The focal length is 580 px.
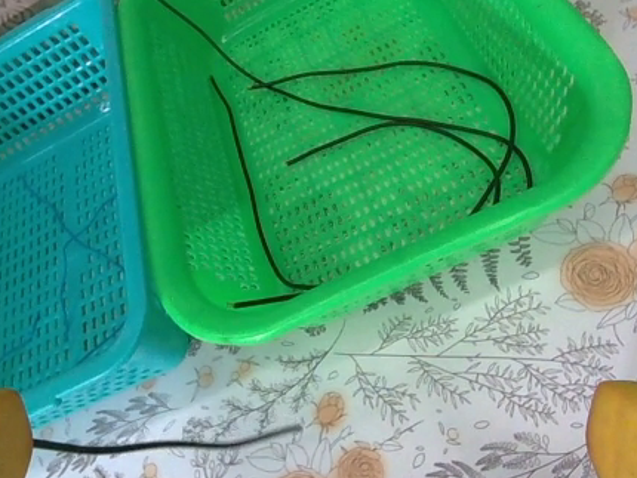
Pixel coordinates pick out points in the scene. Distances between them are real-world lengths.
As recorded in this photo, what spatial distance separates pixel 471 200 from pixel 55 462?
34.2 cm

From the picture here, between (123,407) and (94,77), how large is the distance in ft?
1.003

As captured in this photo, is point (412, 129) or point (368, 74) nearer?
point (412, 129)

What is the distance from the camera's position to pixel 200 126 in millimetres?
444

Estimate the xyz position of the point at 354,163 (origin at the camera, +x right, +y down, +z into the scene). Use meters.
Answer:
(0.026, -0.056, 0.422)

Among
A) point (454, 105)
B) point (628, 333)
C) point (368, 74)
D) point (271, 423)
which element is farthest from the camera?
point (368, 74)

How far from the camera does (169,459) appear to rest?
384mm

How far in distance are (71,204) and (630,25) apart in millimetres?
472

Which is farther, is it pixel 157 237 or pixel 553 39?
pixel 157 237

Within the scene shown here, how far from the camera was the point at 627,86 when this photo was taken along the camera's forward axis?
0.876ft

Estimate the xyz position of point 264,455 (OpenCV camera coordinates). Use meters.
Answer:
(-0.033, 0.131, 0.362)

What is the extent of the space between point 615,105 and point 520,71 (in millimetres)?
102

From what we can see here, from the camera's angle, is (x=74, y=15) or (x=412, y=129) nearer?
(x=412, y=129)

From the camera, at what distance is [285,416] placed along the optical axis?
36.7 centimetres

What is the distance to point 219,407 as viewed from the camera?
1.266ft

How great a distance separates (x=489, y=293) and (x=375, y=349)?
0.252 ft

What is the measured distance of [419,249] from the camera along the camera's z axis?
0.887 feet

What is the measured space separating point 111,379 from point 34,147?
1.034ft

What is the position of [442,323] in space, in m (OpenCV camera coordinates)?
(0.074, 0.050, 0.354)

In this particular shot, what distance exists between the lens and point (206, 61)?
1.668 feet

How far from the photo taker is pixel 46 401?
311 millimetres

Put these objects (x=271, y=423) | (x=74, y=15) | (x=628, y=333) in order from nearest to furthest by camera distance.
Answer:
(x=628, y=333), (x=271, y=423), (x=74, y=15)

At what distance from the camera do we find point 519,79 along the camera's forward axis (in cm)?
36.1
